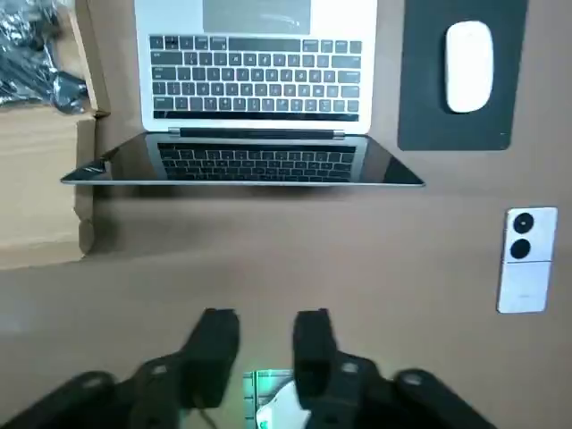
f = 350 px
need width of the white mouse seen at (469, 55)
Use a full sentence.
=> The white mouse seen at (469, 55) is approximately 0.061 m in width.
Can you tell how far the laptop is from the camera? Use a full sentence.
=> Seen from the camera, the laptop lies at a depth of 0.454 m.
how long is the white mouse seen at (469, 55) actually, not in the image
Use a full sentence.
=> The maximum extent of the white mouse seen at (469, 55) is roughly 0.112 m.
